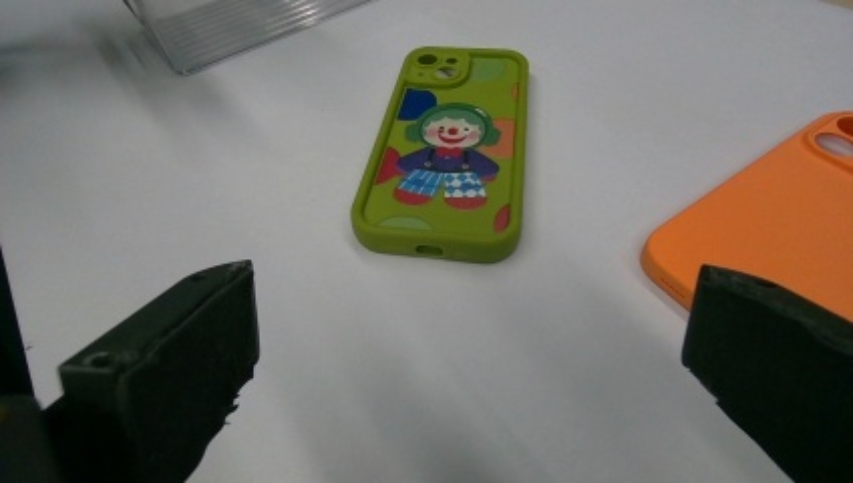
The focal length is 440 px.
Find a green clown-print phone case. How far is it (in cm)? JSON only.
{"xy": [437, 206], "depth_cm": 19.5}
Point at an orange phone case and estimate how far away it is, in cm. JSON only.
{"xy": [765, 228], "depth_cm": 17.9}
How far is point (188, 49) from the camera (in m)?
0.319
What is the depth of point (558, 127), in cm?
24.0
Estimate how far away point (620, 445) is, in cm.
14.2
